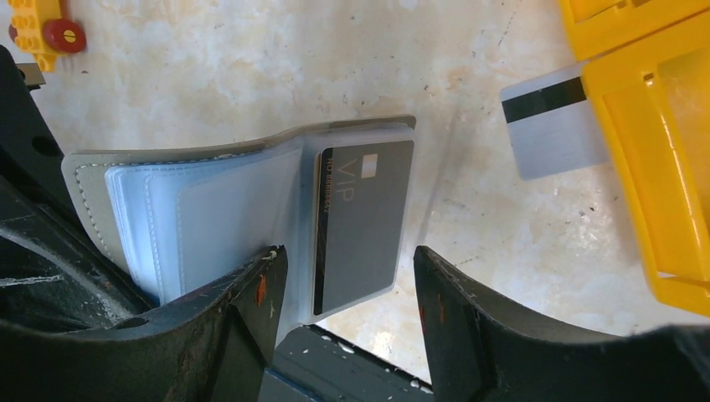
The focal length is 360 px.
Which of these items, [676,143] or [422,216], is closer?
[676,143]

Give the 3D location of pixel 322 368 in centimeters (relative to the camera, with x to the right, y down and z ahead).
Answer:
(-2.7, 13.9, 30.2)

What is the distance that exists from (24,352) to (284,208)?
9.7 cm

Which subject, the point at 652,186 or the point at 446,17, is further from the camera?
the point at 446,17

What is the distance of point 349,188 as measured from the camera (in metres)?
0.147

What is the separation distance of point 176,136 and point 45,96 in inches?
6.93

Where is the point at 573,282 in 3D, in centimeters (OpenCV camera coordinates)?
(13.0, 4.7, 21.3)

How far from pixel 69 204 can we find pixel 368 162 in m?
0.109

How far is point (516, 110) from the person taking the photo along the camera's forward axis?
0.203m

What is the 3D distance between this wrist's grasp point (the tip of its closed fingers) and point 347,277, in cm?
2.2

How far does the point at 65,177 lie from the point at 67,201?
0.033m

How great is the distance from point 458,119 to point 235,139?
0.169 m

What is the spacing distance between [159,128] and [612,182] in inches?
13.16

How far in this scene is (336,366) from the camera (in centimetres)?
29.6

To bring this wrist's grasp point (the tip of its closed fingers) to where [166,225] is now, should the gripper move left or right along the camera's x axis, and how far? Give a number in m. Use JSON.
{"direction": "left", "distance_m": 0.049}

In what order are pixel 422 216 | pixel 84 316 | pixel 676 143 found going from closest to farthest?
1. pixel 84 316
2. pixel 676 143
3. pixel 422 216

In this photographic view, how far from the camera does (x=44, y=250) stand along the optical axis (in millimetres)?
111

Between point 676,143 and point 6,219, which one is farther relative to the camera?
point 676,143

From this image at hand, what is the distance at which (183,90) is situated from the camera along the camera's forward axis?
0.954 feet

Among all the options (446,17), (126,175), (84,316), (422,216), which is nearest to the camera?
(126,175)

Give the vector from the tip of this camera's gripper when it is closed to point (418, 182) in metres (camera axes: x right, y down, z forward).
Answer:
(0.045, -0.034, 0.086)

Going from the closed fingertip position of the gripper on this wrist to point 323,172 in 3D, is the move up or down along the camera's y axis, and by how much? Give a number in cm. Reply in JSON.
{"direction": "up", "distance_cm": 3.2}

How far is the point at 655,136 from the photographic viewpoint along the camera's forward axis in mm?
146

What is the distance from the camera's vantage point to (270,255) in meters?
0.130

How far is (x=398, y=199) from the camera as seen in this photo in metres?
0.169

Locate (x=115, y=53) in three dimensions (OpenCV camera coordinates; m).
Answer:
(-0.207, -0.130, 0.309)

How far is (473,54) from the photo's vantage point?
0.205 m
